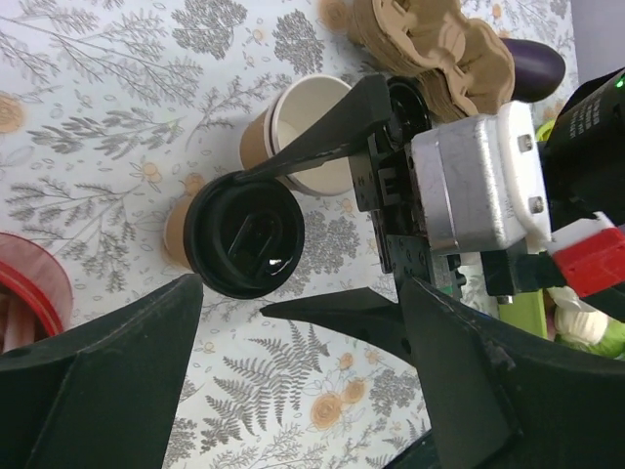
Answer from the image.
<question>How far away from the viewer does the surface at <583, 199> sit?</question>
<answer>~174 mm</answer>
<question>Depth of the surface at <23, 361> from the viewer?</question>
<answer>~66 mm</answer>
<question>How far apart are the surface at <583, 199> and the surface at <23, 361> in real space, point to point?</question>
<answer>~211 mm</answer>
